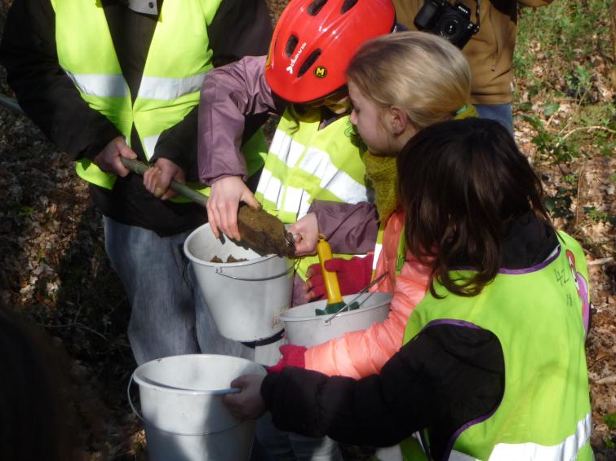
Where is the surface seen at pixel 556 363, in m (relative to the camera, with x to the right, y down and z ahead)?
(0.74, 0.40, 2.13)

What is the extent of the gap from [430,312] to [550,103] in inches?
230

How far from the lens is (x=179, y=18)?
3.17 metres

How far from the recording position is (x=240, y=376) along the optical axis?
255 centimetres

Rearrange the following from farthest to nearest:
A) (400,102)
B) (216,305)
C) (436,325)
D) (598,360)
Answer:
1. (598,360)
2. (216,305)
3. (400,102)
4. (436,325)

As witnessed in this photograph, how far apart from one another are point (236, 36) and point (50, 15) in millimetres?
847

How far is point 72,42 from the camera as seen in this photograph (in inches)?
127

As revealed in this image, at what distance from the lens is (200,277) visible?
2.95 m

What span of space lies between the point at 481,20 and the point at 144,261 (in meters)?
2.29

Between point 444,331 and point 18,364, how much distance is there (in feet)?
4.05

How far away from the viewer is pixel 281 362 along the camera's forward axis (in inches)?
98.0

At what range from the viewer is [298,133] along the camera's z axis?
3025mm

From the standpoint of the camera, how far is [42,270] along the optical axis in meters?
5.57

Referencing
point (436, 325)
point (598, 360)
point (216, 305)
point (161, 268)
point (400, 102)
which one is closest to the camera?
point (436, 325)

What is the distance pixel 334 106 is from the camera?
2.96 meters

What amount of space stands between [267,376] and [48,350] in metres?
1.18

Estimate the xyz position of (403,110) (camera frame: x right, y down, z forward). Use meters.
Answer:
(0.34, -0.43, 2.54)

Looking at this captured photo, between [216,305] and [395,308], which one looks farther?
[216,305]

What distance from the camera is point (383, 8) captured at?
296 cm

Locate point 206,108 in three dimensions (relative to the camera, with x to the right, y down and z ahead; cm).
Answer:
(-44, -53, 310)

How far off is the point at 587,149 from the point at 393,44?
190 inches

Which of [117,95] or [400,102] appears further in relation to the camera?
[117,95]
